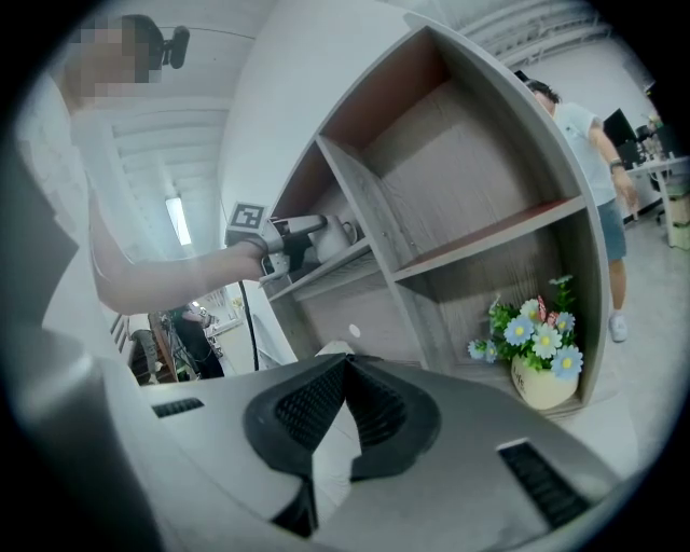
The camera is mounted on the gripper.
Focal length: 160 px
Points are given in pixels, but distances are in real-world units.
**Question:** Between the point at x=355, y=143 and the point at x=354, y=292, how far is it?
**Answer:** 39 centimetres

**Question:** Between the point at x=452, y=238 and the point at x=299, y=152, how far is it?
**Answer:** 54 centimetres

**Question:** Between the point at x=483, y=363 and the point at x=251, y=183, how far is it?
**Answer:** 125 centimetres

**Question:** From the camera's point of view, is the point at x=452, y=238 or the point at x=378, y=182 farther away?
**Answer:** the point at x=378, y=182

